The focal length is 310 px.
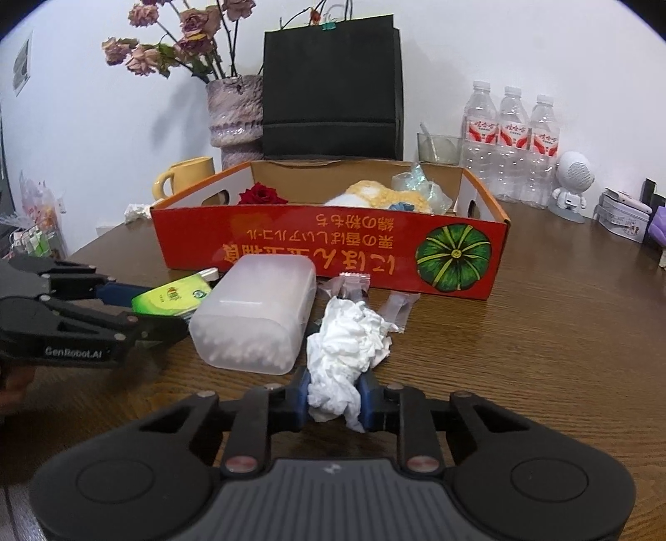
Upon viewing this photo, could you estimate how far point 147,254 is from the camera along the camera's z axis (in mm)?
346

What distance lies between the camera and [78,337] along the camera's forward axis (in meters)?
0.116

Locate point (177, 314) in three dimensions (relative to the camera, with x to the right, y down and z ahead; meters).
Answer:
(-0.113, 0.010, 0.202)

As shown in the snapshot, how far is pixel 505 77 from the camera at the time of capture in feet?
1.332

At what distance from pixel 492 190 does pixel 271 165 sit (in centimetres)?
40.8

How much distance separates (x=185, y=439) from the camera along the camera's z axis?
62mm

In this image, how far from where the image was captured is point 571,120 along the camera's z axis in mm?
395

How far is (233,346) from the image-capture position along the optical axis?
0.168 metres

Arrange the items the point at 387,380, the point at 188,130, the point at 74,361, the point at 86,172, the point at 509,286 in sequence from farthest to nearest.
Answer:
the point at 86,172
the point at 188,130
the point at 509,286
the point at 387,380
the point at 74,361

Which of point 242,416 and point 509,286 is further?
point 509,286

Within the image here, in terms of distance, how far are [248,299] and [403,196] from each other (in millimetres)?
206

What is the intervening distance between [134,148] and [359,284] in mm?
964

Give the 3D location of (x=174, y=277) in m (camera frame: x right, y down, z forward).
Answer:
(-0.165, -0.023, 0.289)

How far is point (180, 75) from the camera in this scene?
58.8cm

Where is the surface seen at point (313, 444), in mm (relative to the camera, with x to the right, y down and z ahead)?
(-11, 72, 143)

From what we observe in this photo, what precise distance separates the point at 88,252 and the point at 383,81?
0.552 meters

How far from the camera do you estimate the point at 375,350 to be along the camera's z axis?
13.6 centimetres

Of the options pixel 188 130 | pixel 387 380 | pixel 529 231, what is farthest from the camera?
pixel 188 130

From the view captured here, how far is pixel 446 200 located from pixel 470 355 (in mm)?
239

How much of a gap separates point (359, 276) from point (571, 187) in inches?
19.63

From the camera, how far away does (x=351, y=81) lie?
1.385 ft

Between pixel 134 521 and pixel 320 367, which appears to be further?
pixel 320 367

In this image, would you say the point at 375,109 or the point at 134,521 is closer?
the point at 134,521
